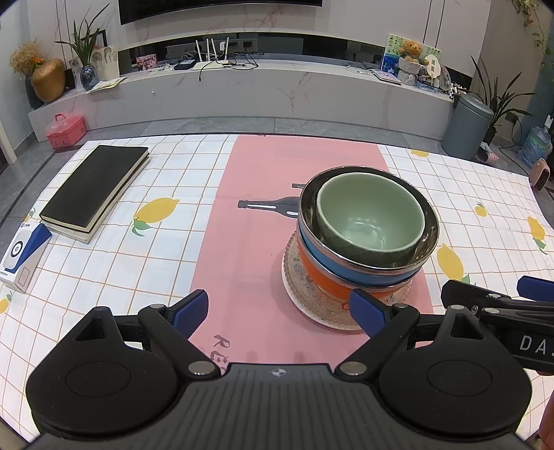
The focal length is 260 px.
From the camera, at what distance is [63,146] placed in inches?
50.32

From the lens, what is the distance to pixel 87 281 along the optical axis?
0.903 feet

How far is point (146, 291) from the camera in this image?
27.7 centimetres

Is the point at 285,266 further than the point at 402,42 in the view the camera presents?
No

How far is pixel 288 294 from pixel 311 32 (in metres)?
1.585

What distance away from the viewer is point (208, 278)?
0.295 meters

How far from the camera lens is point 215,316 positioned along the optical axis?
26.4 centimetres

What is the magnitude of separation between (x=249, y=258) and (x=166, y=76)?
4.618 feet

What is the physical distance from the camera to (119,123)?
1.389 meters

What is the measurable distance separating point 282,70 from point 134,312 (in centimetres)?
135.8

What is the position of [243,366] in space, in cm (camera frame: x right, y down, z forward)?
(-0.9, 3.5, 6.0)

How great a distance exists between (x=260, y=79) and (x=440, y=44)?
1245mm

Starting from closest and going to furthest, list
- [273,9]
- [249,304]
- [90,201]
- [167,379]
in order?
[167,379] < [249,304] < [90,201] < [273,9]

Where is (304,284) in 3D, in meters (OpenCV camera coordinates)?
(0.027, 0.055, 0.265)

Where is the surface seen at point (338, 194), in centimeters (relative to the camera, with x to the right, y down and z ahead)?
(5.7, -3.5, 24.0)

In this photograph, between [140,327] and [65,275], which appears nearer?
[140,327]

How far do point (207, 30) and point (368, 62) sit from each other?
3.463 feet

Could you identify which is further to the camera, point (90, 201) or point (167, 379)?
point (90, 201)

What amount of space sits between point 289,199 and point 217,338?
8.81 inches

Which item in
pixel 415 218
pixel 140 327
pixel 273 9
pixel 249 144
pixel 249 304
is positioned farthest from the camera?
pixel 273 9

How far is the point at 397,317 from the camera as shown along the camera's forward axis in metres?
0.089

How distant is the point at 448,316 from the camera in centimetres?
8.0

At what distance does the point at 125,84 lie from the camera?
1194mm
